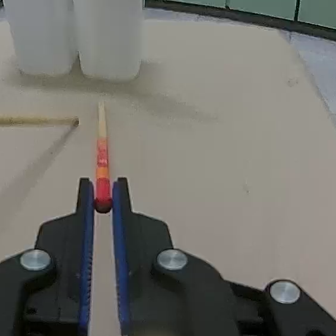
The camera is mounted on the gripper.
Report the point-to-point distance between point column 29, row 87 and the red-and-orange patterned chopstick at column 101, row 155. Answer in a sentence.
The red-and-orange patterned chopstick at column 101, row 155 lies at a distance from point column 29, row 87 of about 25.9 cm.
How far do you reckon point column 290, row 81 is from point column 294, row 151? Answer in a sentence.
Point column 290, row 81 and point column 294, row 151 are 12.2 cm apart.
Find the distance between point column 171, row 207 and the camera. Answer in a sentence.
From the lens, point column 171, row 207 is about 26.2 cm away.
